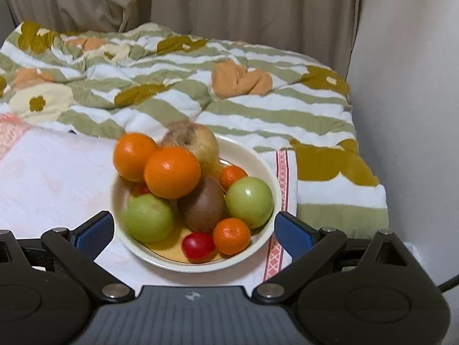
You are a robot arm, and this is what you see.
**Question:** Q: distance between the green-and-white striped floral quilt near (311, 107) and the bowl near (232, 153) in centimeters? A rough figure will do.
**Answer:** approximately 54 centimetres

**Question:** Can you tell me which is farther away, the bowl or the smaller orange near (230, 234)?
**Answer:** the bowl

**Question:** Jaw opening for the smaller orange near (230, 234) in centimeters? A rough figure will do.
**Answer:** approximately 4 centimetres

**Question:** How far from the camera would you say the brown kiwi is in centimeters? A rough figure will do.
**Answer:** approximately 27 centimetres

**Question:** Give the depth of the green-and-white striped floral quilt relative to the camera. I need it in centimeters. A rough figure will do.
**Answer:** approximately 77 centimetres

